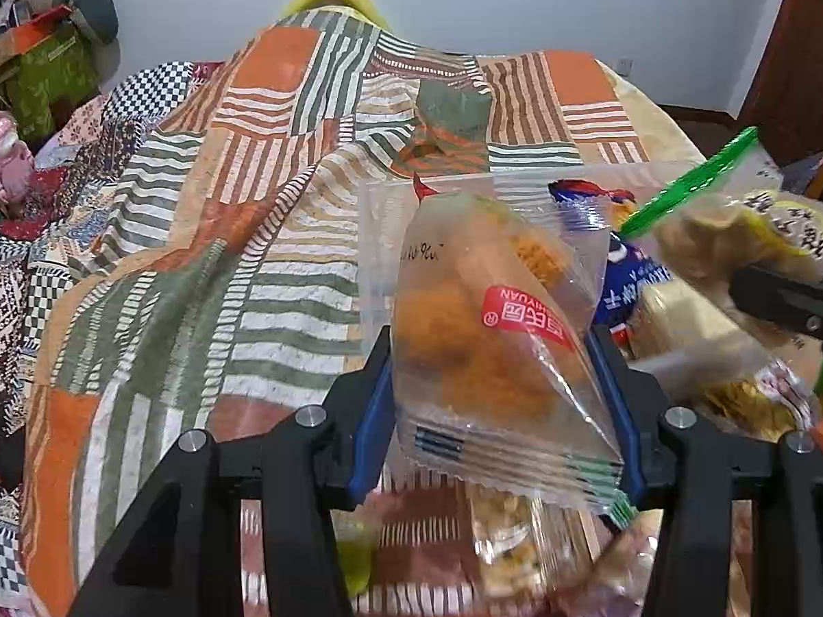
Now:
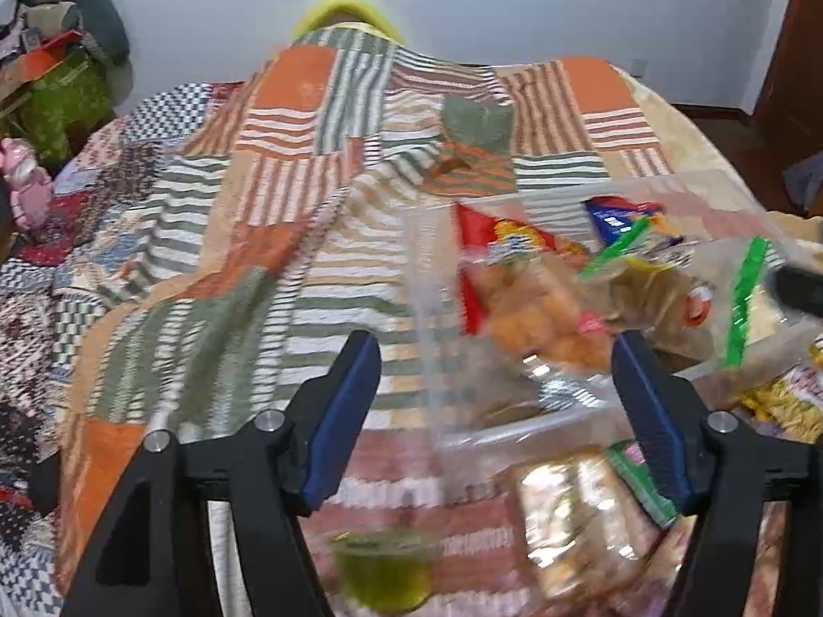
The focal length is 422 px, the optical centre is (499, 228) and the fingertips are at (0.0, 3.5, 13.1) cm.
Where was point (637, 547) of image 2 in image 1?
[588, 548]
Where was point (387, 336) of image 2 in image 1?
[343, 316]
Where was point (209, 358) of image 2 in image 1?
[163, 329]
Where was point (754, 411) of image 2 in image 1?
[721, 409]
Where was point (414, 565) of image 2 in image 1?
[357, 551]
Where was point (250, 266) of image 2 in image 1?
[213, 240]
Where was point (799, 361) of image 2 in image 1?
[768, 361]
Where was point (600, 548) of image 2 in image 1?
[548, 547]
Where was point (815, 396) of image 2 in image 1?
[785, 398]
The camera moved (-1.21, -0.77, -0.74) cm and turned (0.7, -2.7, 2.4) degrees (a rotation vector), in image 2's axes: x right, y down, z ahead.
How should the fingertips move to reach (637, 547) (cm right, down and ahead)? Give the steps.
In image 1: (588, 548)
Lens distortion: too large to triangulate
Depth ≈ 13.7 cm
Right of the camera ≈ 6.0 cm
Down from the camera ≈ 13.8 cm
Offset = (right, down, depth) − fingertips = (6.0, 13.8, 13.7) − (0.0, 3.5, 13.1) = (6.0, 10.3, 0.6) cm
Would closing now pinch that exact spot? no
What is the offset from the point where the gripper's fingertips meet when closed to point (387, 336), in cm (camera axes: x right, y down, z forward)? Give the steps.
In image 1: (343, 316)
Lens distortion: too large to triangulate
Depth ≈ 27.4 cm
Right of the camera ≈ -7.6 cm
Down from the camera ≈ 7.4 cm
Offset = (right, down, depth) − fingertips = (-7.6, 7.4, 27.4) − (0.0, 3.5, 13.1) = (-7.6, 3.9, 14.3) cm
Would closing now pinch that exact spot? no
